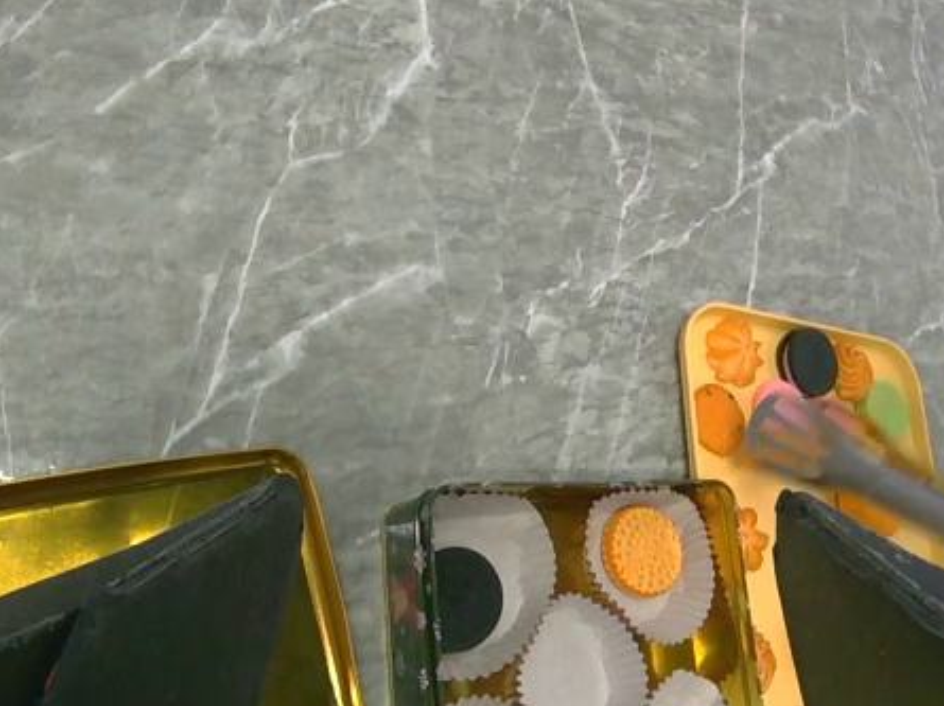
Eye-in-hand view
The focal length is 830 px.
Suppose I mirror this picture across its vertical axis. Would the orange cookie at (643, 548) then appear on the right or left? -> left
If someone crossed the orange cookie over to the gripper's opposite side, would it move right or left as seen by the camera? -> left
